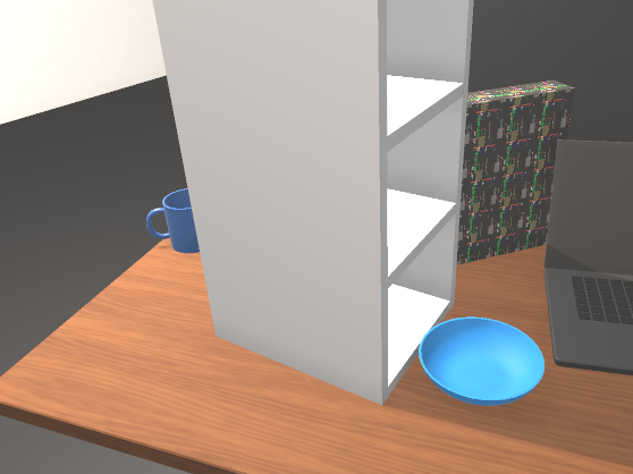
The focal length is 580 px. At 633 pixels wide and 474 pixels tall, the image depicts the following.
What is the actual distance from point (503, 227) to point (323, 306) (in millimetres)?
427

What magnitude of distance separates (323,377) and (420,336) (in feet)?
0.493

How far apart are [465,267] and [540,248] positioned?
150mm

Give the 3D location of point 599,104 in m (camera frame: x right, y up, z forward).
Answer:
(0.560, 0.261, 1.129)

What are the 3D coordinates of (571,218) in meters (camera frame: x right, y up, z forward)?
(0.410, 0.030, 0.922)

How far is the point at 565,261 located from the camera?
93.8cm

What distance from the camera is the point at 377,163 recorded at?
0.568 m

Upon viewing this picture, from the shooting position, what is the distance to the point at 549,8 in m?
1.079

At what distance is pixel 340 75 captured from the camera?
1.791 ft

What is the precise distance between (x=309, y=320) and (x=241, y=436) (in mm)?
160

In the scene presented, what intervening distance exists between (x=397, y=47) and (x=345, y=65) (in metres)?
0.232

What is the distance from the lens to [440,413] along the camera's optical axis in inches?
28.07

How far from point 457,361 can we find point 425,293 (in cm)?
14.3

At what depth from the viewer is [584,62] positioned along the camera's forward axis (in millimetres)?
1102

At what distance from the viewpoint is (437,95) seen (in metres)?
0.674

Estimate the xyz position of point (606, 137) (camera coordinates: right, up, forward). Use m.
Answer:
(0.586, 0.200, 1.154)

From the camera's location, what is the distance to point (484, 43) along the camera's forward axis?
3.779ft

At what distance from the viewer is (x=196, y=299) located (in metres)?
0.955
